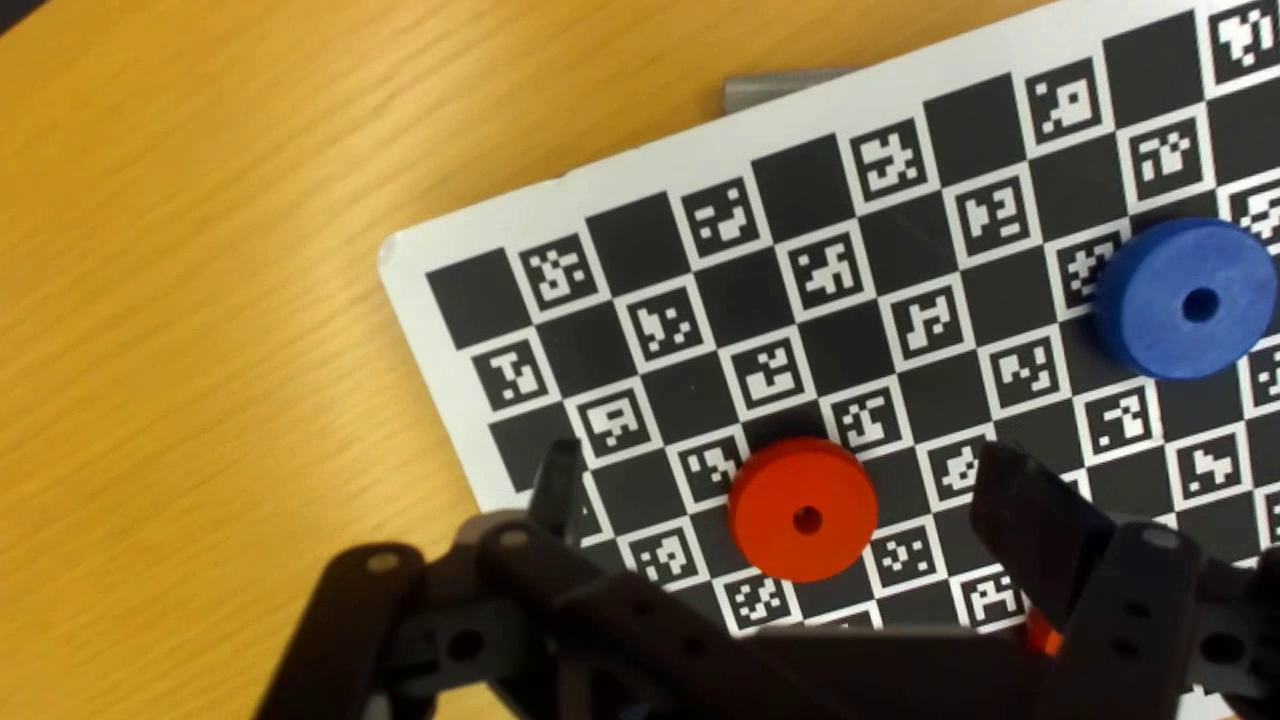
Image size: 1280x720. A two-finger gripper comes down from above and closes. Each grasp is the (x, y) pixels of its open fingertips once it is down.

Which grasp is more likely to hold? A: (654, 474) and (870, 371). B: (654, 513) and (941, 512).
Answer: B

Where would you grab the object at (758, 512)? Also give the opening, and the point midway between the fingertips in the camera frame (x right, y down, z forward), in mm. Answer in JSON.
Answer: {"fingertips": [[693, 548], [906, 455]], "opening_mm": 59, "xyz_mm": [40, 35, 187]}

